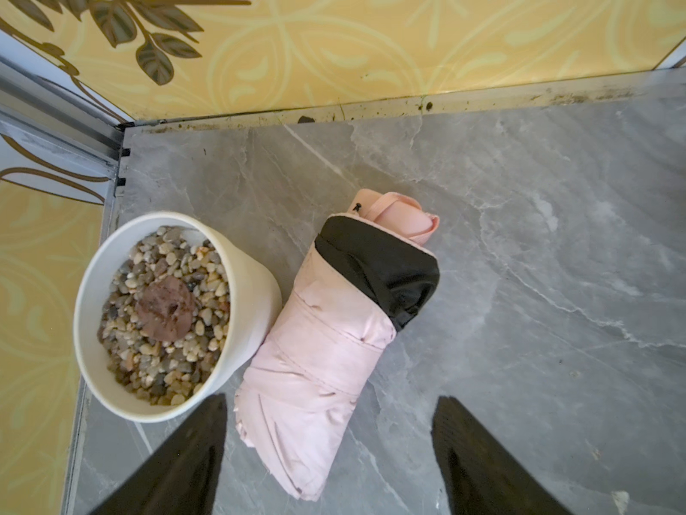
**The table located at column 557, row 223 is how far from the camera?**
0.188 m

**Is the point at column 63, row 418 farther from the camera than the pot, or is it the other way around?**
The point at column 63, row 418

**How far off is the point at column 50, row 158 from the point at column 1, row 185?**
0.046 m

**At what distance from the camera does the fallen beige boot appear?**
Not in this picture

**Locate the umbrella with one point.**
column 325, row 339

